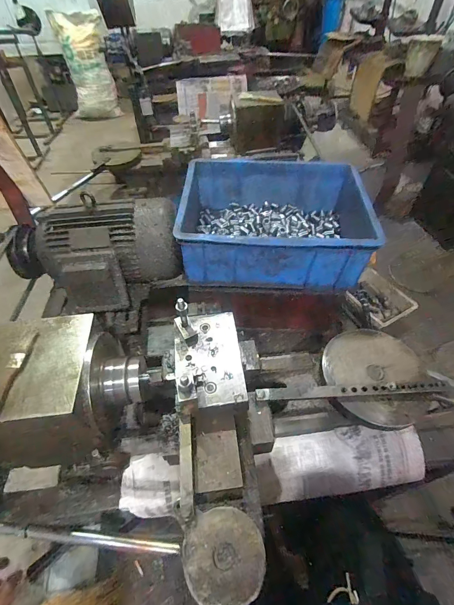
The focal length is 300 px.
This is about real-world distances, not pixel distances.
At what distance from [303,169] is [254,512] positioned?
0.739 m

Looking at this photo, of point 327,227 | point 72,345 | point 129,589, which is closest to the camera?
point 72,345

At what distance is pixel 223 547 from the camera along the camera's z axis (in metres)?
0.378

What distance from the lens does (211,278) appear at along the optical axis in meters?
0.663

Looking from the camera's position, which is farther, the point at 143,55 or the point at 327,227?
the point at 143,55

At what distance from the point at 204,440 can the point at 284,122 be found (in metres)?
1.129

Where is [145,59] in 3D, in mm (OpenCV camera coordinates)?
(-608, -1820, 2267)

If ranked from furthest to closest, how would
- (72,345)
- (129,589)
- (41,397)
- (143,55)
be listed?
(143,55), (129,589), (72,345), (41,397)

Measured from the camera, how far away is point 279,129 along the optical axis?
3.730 feet

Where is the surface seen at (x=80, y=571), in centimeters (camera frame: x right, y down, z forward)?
(-27.1, 50.1, 56.4)

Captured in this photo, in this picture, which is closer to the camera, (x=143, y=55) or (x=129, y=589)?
(x=129, y=589)

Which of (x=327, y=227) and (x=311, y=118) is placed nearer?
(x=327, y=227)

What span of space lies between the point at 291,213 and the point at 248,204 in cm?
11.7

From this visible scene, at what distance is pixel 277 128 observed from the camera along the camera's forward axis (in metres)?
1.136

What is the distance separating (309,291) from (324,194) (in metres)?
0.299

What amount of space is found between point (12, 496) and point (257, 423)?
48.3 centimetres

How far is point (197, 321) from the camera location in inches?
22.39

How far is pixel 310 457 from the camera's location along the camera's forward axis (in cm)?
57.2

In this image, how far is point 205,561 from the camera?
369mm

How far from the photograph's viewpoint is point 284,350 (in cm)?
73.4

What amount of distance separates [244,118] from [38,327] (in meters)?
1.087

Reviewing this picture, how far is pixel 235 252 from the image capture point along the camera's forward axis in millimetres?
608

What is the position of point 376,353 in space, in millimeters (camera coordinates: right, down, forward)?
(284, 96, 575)
